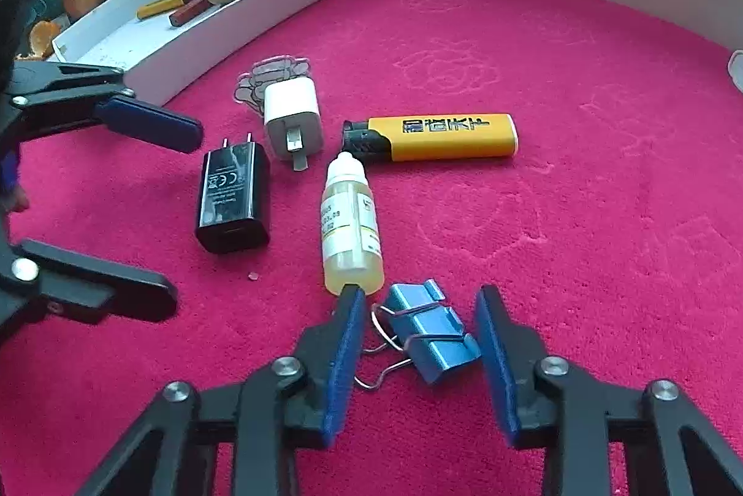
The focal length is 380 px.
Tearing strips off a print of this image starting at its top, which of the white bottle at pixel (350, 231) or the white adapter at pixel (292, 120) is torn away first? the white adapter
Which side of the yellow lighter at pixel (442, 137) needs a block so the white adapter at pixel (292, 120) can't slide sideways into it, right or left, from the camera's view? left
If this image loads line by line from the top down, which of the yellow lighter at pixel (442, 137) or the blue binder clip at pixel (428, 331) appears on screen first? the yellow lighter
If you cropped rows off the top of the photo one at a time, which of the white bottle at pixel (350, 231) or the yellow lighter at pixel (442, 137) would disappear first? the yellow lighter
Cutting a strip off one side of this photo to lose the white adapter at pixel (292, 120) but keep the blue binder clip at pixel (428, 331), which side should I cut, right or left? left
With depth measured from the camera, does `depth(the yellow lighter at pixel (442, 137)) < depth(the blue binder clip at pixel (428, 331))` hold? no
